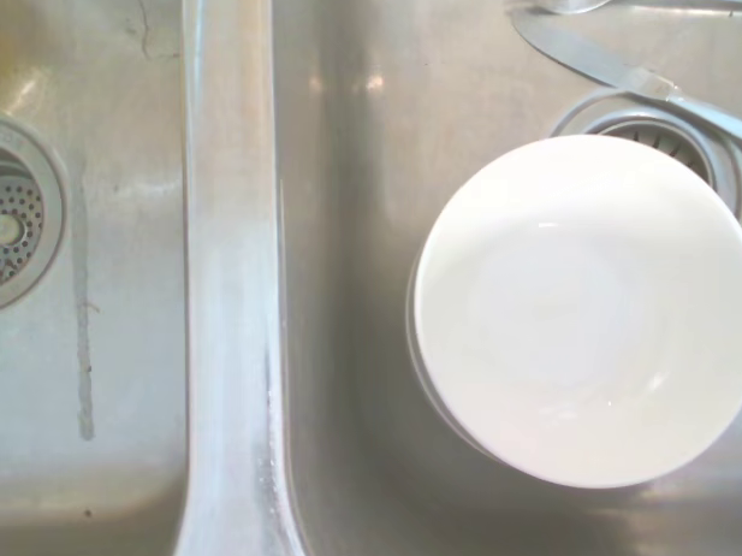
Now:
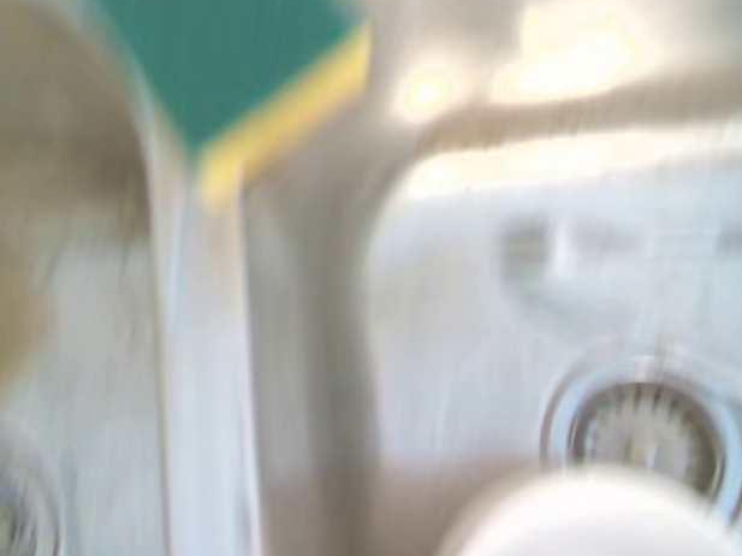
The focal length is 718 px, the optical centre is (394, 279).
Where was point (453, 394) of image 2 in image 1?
[454, 126]
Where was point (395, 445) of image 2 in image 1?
[392, 171]
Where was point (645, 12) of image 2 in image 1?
out of view
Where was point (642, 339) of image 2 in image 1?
[644, 87]
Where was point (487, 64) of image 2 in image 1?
out of view
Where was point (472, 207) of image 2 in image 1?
out of view
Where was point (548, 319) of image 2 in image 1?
[554, 60]
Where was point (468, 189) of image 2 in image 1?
out of view
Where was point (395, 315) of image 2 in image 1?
[402, 45]
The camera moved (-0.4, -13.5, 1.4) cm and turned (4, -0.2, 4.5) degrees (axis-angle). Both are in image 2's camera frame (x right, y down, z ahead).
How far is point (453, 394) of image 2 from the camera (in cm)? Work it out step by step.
Match in image 1: (454, 126)
Lens distortion: small
Corrected for the turn = (454, 126) rotated by (-4, 0.2, -4.5) degrees = (446, 173)
Shift in y = 173 − 394 = -221 px
Pixels from centre = 173 − 279 = -106 px
Depth = (focal length × move down − pixels from centre × move ahead) ÷ shift = (718 × (-13.5) − (-106) × 1.4) ÷ (-221) = (-9693 − (-148.4)) ÷ (-221) = -9544.6 ÷ (-221) = 43.2 cm
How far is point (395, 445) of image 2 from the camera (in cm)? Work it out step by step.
Match in image 1: (392, 171)
Lens distortion: small
Corrected for the turn = (392, 171) rotated by (-4, 0.2, -4.5) degrees = (388, 222)
Shift in y = 222 − 445 = -223 px
Pixels from centre = 222 − 279 = -57 px
Depth = (focal length × move down − pixels from centre × move ahead) ÷ shift = (718 × (-13.5) − (-57) × 1.4) ÷ (-223) = (-9693 − (-79.8)) ÷ (-223) = -9613.2 ÷ (-223) = 43.1 cm
